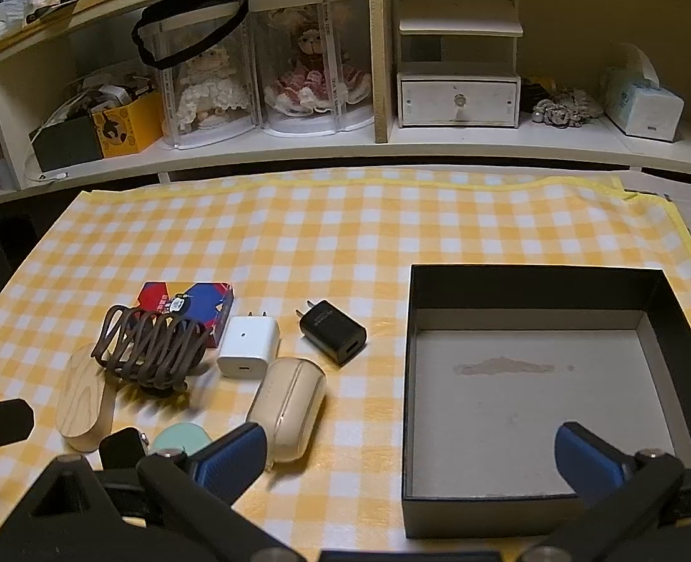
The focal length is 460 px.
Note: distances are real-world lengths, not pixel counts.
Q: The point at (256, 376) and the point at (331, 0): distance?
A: 0.487 m.
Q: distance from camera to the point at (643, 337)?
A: 0.317 m.
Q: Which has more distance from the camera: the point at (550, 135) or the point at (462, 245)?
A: The point at (550, 135).
